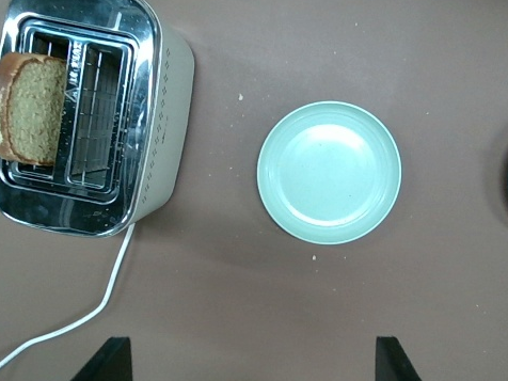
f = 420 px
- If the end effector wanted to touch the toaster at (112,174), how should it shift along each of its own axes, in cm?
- left 15.8 centimeters; up 5.5 centimeters; forward 25.2 centimeters
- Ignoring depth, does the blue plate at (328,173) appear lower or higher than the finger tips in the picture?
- higher
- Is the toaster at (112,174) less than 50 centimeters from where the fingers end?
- yes
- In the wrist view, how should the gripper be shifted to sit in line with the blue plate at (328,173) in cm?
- right 7.6 centimeters; up 4.7 centimeters
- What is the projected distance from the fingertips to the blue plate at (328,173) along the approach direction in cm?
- around 42.8 centimeters
